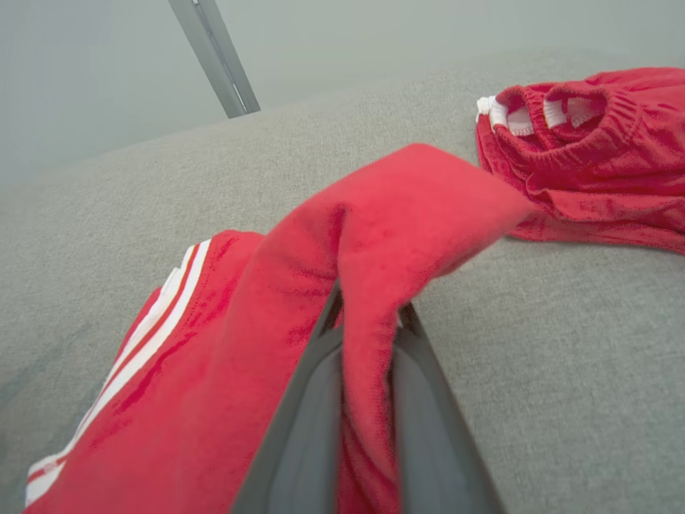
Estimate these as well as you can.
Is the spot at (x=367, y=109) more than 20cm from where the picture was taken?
Yes.

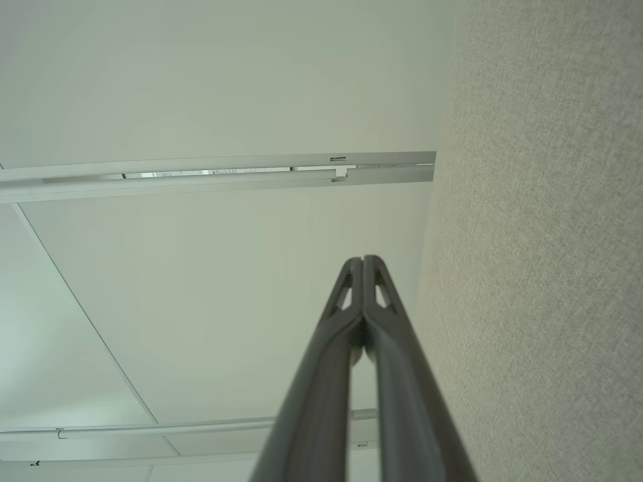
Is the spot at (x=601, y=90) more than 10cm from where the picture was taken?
Yes.

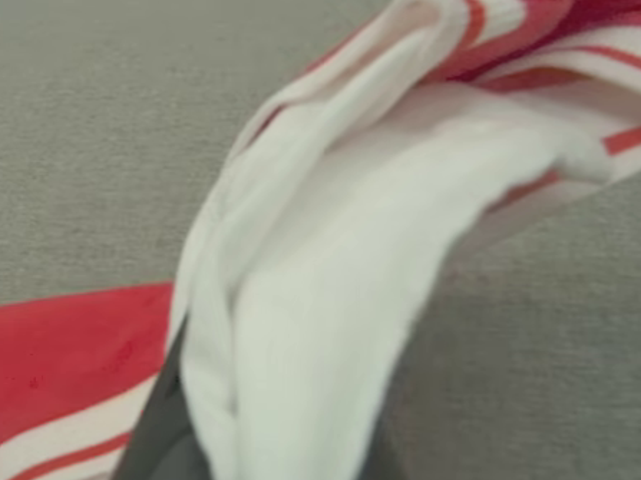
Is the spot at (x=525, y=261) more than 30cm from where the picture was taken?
No.

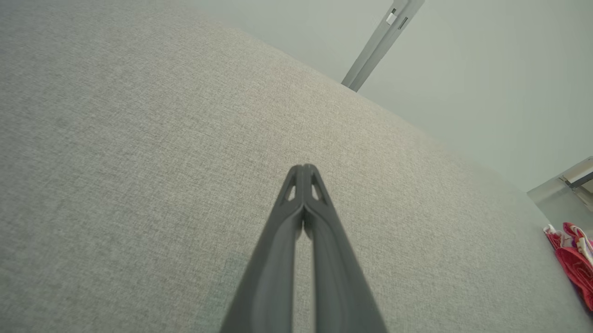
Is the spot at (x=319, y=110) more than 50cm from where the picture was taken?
No.

